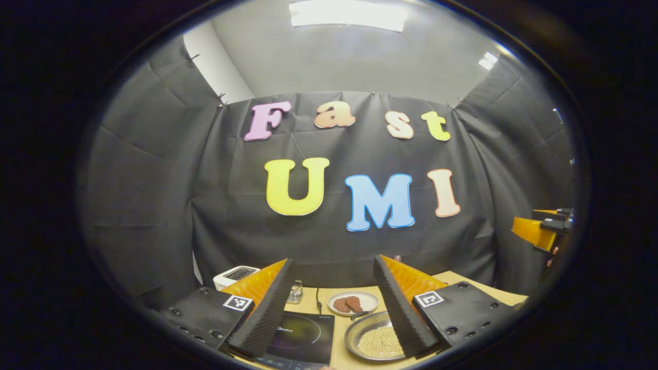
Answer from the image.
estimated 3D distance, the spot at column 285, row 108 to the white toaster at column 235, row 276: 46.9 inches
nearer item, the spot at column 285, row 108 vs the white toaster at column 235, row 276: the white toaster at column 235, row 276
the spot at column 238, row 99 camera distance: 81.7 inches
the spot at column 275, row 238 ↔ the spot at column 341, row 246 distance: 13.3 inches
estimated depth of the spot at column 341, row 246: 30.6 inches
camera range to the spot at column 275, row 238: 30.9 inches
